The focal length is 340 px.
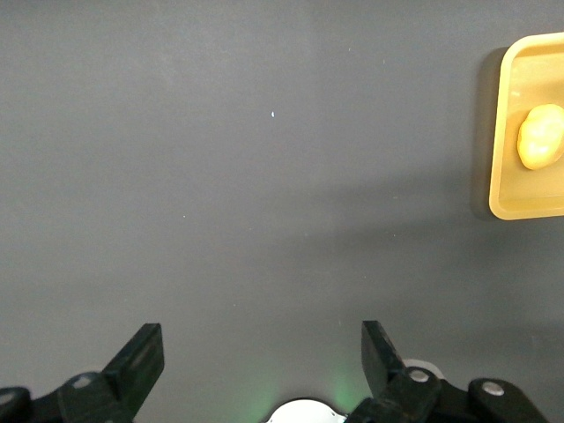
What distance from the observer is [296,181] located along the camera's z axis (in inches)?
21.55

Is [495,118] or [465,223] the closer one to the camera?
[495,118]

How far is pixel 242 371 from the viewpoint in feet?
2.156

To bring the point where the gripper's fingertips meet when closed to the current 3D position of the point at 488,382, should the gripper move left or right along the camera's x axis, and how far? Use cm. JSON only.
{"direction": "right", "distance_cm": 7.0}

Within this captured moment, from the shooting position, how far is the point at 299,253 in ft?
1.916

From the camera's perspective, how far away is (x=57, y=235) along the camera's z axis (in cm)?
57.5

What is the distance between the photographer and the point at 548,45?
46.6cm

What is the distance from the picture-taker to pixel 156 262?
0.589 metres

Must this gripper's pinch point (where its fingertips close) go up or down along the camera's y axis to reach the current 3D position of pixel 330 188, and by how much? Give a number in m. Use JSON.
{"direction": "up", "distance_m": 0.106}

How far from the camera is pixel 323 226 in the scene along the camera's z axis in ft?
1.868

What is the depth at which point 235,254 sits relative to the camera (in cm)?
58.5

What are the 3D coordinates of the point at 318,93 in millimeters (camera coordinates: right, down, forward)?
(50, -181, 508)

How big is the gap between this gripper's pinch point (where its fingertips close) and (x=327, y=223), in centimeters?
41.4

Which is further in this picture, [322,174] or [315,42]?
[322,174]

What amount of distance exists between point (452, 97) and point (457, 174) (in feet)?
0.395

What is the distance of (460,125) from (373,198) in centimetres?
17.1

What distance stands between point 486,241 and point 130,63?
0.632m

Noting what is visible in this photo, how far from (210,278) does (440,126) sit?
1.478 feet

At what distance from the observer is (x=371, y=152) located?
0.534 metres

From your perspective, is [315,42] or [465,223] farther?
[465,223]

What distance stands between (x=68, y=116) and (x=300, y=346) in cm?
55.1

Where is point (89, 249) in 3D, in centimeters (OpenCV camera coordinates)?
(-33.5, 5.9, 58.2)

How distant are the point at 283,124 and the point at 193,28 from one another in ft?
0.606

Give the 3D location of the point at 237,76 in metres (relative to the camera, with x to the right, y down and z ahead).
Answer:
(-0.070, -0.205, 0.501)

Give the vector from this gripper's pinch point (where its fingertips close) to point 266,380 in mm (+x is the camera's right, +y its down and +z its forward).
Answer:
(-25, 259, 499)
